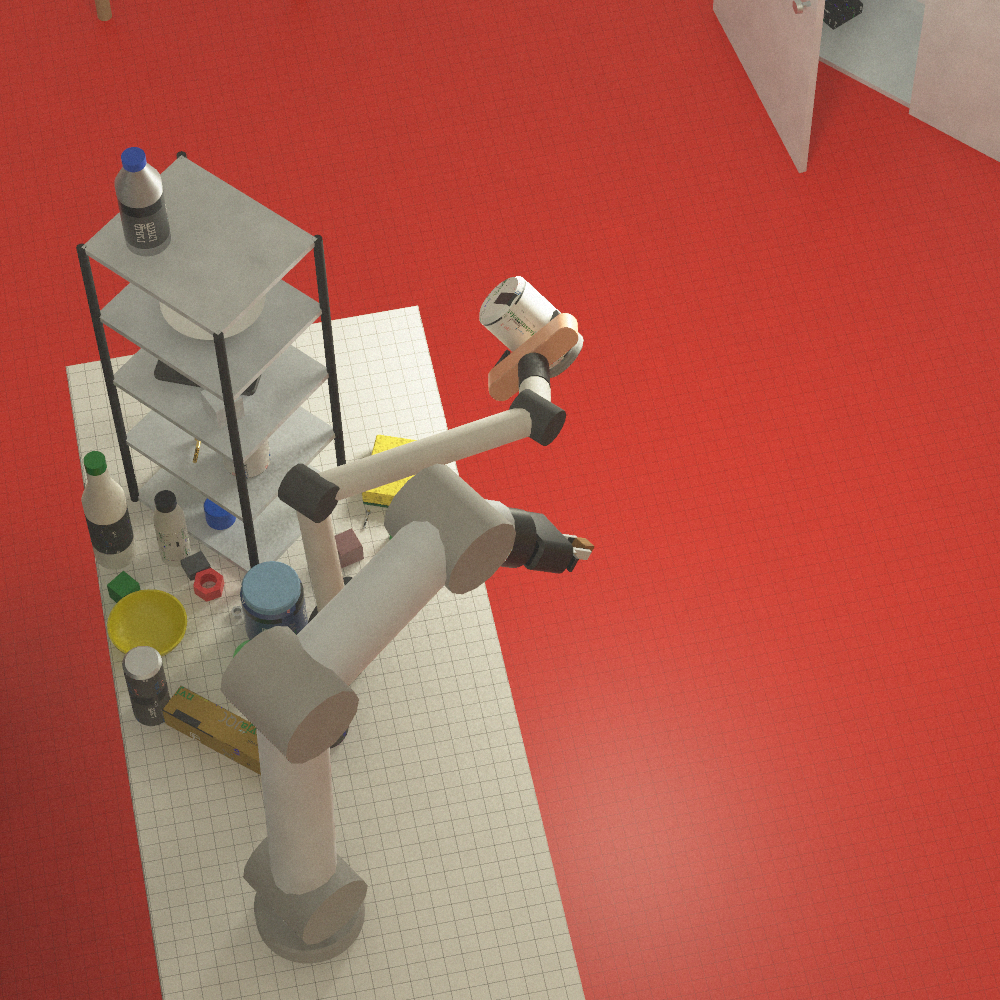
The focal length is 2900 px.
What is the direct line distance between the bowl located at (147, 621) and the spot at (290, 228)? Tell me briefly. Roughly 0.66 m in a straight line.
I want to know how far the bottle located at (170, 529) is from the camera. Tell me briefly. Estimated at 4.04 m.
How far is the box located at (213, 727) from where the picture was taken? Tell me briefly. Around 3.92 m.
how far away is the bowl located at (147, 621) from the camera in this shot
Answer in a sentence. The bowl located at (147, 621) sits about 4.06 m away.
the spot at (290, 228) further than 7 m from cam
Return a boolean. false
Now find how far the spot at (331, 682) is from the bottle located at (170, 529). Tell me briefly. Somewhere around 0.79 m.
